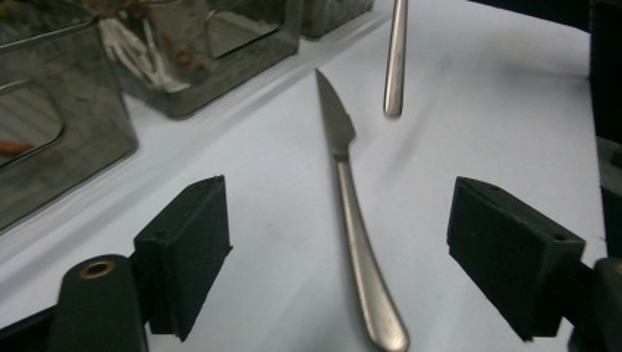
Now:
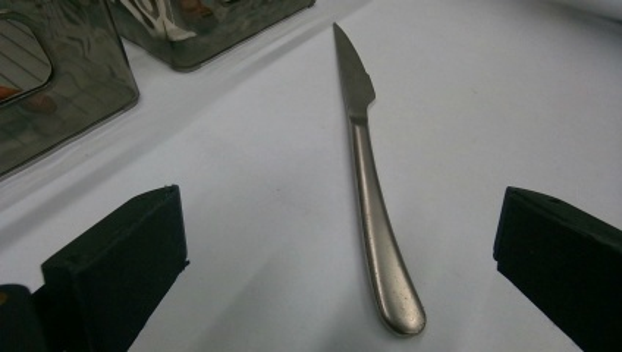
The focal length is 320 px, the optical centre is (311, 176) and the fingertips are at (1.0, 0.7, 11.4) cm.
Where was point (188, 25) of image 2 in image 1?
[183, 78]
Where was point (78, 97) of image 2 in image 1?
[83, 149]
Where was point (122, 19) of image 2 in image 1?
[123, 76]
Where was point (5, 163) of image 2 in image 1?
[14, 212]
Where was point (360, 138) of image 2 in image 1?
[343, 173]
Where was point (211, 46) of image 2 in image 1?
[204, 95]
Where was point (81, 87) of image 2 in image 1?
[86, 139]
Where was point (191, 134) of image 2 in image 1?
[187, 177]
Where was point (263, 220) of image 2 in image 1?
[256, 255]
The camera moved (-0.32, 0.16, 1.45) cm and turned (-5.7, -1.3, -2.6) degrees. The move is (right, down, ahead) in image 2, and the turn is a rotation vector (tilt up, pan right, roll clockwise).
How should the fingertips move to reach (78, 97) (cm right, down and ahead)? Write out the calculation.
Same point in image 1: (83, 149)
Lens distortion: small
Without the rotation = (83, 149) rotated by (5.7, 1.3, 2.6) degrees = (93, 107)
Disparity in x = 93 - 78 = 15 px
Pixels from centre = 93 - 311 = -218 px
Depth = (focal length × move right - pixels from centre × move ahead) / disparity = (320 × (-0.32) - (-218) × 1.45) / 15 = (-102.4 - (-316.1)) / 15 = 213.7 / 15 = 14.2 cm
Right of the camera = (x - centre x) × depth / focal length = (78 - 311) × 14.2 / 320 = -10.3 cm
Down from the camera = (y - centre y) × depth / focal length = (97 - 176) × 14.2 / 320 = -3.5 cm
Offset = (right, down, depth) - fingertips = (-10.3, -3.5, 14.2) - (1.0, 0.7, 11.4) = (-11.3, -4.2, 2.8) cm
Would the fingertips close on that exact spot? no
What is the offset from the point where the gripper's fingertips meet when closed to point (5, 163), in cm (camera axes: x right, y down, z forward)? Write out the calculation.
Same point in image 1: (14, 212)
Lens distortion: small
Without the rotation = (14, 212) rotated by (5.7, 1.3, 2.6) degrees = (28, 167)
Disparity in x = 28 - 5 = 23 px
Pixels from centre = 28 - 311 = -283 px
Depth = (focal length × move right - pixels from centre × move ahead) / disparity = (320 × (-0.32) - (-283) × 1.45) / 23 = (-102.4 - (-410.35)) / 23 = 307.95 / 23 = 13.4 cm
Right of the camera ≈ -13.0 cm
Down from the camera ≈ -0.5 cm
Offset = (right, down, depth) - fingertips = (-13.0, -0.5, 13.4) - (1.0, 0.7, 11.4) = (-14.0, -1.2, 2.0) cm
Would the fingertips close on that exact spot? no
